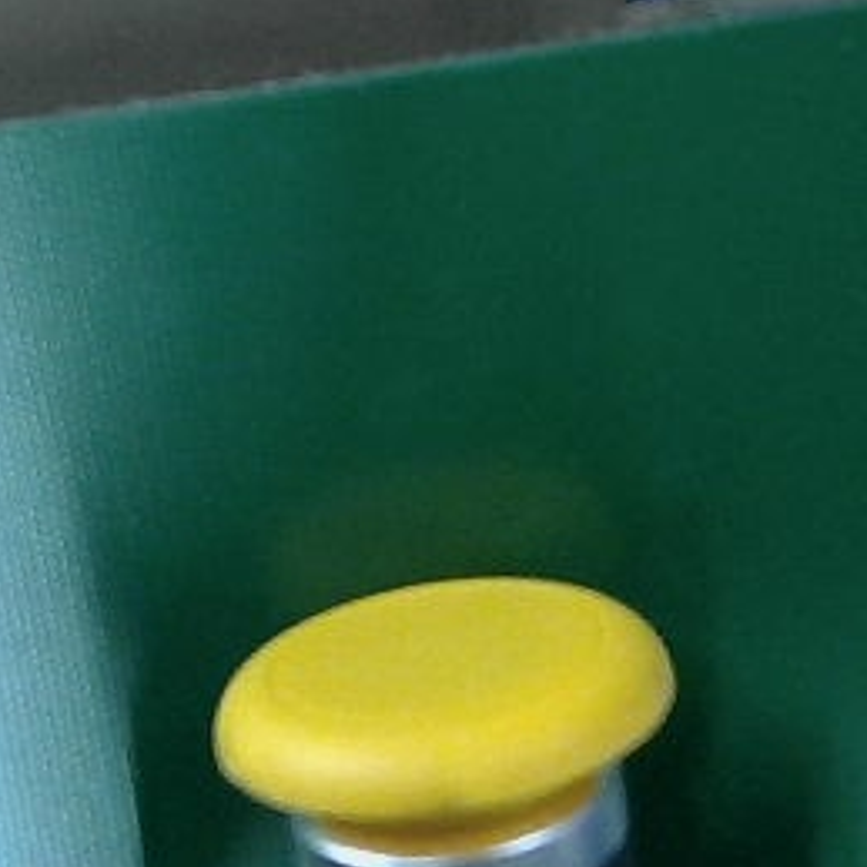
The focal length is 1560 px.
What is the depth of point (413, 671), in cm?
13.8
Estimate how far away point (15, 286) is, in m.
0.151
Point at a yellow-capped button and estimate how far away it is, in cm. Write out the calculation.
Location: (446, 718)
Edges: (219, 716), (664, 716)
Span in pixels = 664 - 219 = 445 px
Real span ~ 4.0 cm
Depth = focal length * real span / span in pixels = 1560 * 4.0 / 445 = 14.0 cm
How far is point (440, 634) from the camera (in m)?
0.143
